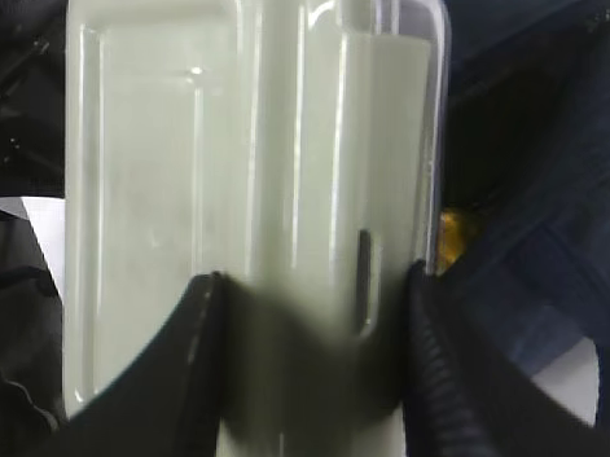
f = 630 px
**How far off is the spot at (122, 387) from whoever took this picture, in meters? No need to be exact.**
0.08 meters

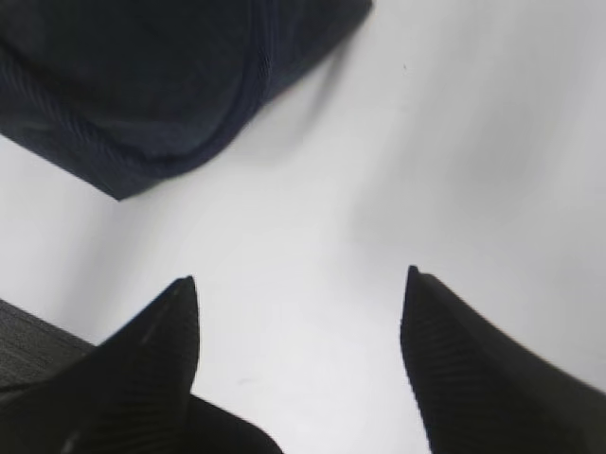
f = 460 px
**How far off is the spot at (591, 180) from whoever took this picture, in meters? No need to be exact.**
0.29 meters

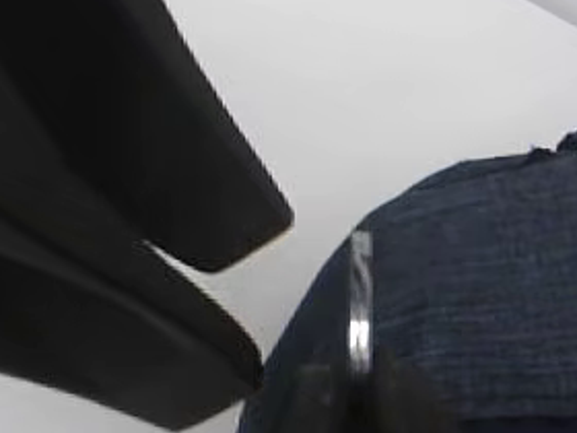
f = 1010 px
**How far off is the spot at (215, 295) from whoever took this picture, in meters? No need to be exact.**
0.42 meters

